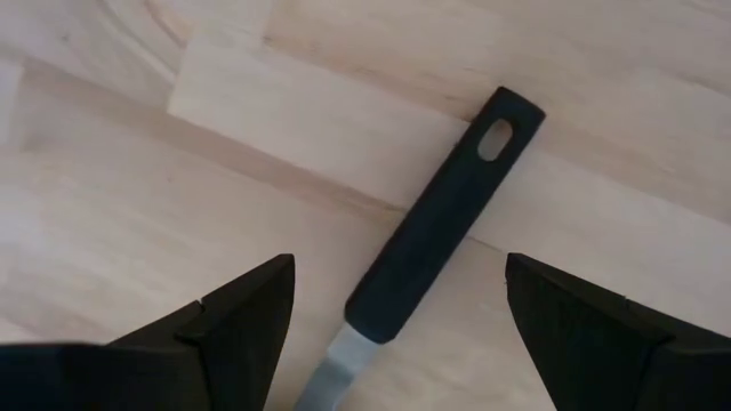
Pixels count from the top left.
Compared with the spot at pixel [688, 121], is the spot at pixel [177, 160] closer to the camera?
no
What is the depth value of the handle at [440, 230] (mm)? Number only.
152
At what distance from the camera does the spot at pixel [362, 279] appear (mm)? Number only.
169
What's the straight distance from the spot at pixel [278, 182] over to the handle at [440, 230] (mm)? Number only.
78
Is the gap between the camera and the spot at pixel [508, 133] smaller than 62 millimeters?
no
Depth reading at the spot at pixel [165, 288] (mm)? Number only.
188
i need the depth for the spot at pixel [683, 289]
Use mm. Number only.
157
